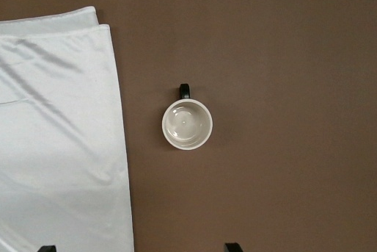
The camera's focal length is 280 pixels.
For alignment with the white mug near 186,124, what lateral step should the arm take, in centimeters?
From here, 7.0 centimeters to the right.
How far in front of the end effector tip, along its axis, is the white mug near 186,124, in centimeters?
It's 43.5 centimeters.
